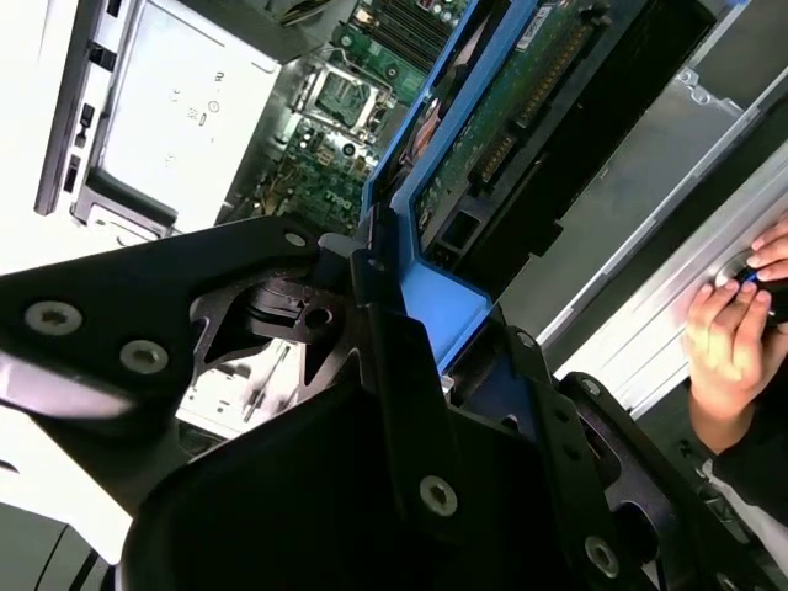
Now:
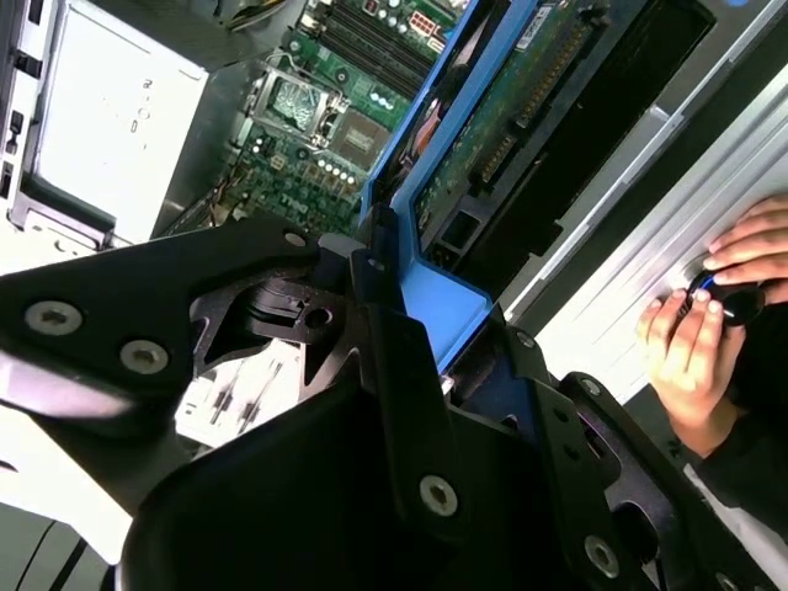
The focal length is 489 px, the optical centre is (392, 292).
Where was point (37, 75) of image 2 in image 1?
[111, 68]
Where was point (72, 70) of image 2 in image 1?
[144, 63]
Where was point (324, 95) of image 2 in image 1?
[374, 90]
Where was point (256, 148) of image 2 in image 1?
[303, 143]
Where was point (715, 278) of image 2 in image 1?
[758, 275]
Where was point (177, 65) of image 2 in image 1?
[250, 58]
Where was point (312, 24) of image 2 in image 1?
[366, 18]
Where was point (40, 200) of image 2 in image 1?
[104, 194]
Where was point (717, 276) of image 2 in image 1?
[760, 273]
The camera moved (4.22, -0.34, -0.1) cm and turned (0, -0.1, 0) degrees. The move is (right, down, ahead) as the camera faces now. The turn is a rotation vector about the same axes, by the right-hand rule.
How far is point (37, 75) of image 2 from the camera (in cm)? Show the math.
Same point in image 1: (111, 68)
Lens distortion: small
Corrected for the turn = (111, 68) rotated by (0, 0.1, 0) degrees = (112, 68)
Parallax in x = 112 − 37 = 75 px
Pixels from centre = 112 − 392 = -280 px
Depth = (focal length × move right − pixels from centre × move ahead) / parallax = (489 × 4.22 − (-280) × (-0.1)) / 75 = (2063.58 − 28) / 75 = 2035.58 / 75 = 27.1 cm
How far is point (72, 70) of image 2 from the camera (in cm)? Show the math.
Same point in image 1: (144, 63)
Lens distortion: small
Corrected for the turn = (144, 63) rotated by (0, 0.1, 0) degrees = (145, 63)
Parallax in x = 145 − 72 = 73 px
Pixels from centre = 145 − 392 = -247 px
Depth = (focal length × move right − pixels from centre × move ahead) / parallax = (489 × 4.22 − (-247) × (-0.1)) / 73 = (2063.58 − 24.7) / 73 = 2038.88 / 73 = 27.9 cm
